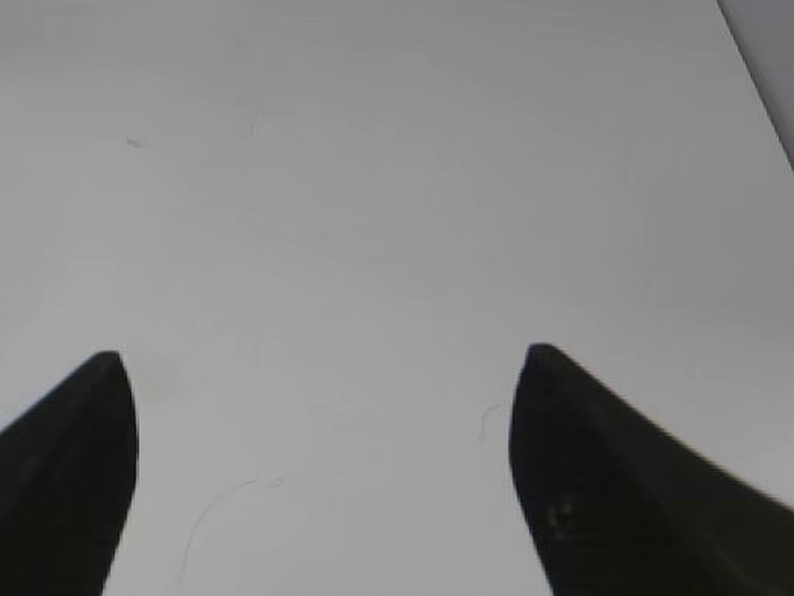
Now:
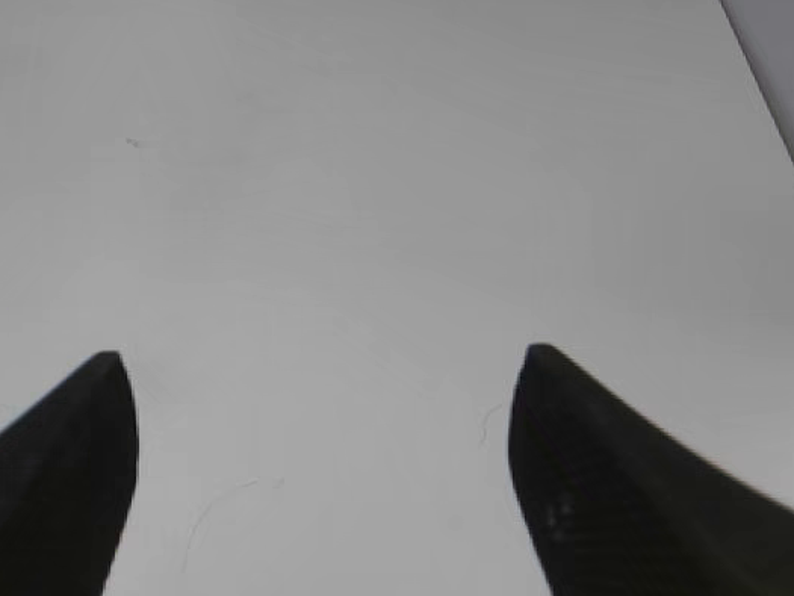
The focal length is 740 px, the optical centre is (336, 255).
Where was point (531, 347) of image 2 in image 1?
[532, 347]
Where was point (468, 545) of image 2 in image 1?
[466, 545]
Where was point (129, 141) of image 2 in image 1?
[129, 143]
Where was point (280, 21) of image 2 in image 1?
[279, 24]
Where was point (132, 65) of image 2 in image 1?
[132, 67]
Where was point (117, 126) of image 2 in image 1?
[117, 127]
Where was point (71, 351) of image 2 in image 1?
[71, 352]
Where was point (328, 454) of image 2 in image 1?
[328, 455]
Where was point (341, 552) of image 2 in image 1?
[340, 553]
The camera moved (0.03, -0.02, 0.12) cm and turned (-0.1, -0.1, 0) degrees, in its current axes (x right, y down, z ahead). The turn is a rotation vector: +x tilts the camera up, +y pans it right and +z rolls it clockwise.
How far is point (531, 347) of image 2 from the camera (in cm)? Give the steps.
Match in image 1: (532, 347)
Lens distortion: small
Without the rotation = (532, 347) rotated by (0.1, 0.1, 0) degrees = (533, 346)
Shift in x = 533 - 531 = 2 px, too small to triangulate
Estimated depth ≈ 36.0 cm
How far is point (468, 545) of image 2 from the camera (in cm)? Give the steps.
Match in image 1: (466, 545)
Lens distortion: small
Without the rotation = (466, 545) rotated by (0.1, 0.1, 0) degrees = (467, 544)
Shift in x = 467 - 468 = -1 px, too small to triangulate
Estimated depth ≈ 30.9 cm
